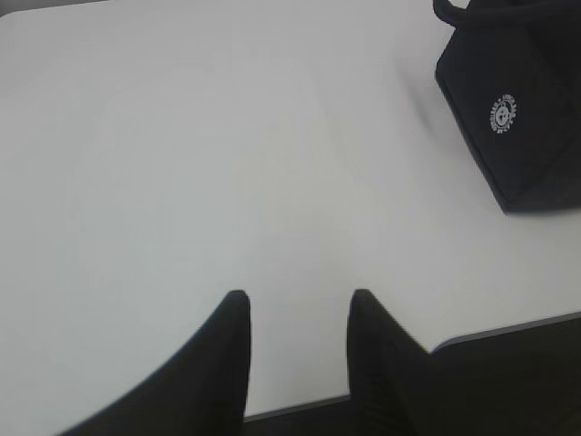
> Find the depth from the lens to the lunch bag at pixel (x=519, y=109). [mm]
378 millimeters
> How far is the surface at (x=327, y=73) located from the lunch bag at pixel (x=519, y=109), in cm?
25.1 centimeters
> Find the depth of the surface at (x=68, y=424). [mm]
343 millimeters
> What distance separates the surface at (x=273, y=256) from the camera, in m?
0.419 meters
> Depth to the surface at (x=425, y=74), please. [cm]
55.2 centimeters
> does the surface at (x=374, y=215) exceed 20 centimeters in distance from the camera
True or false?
true
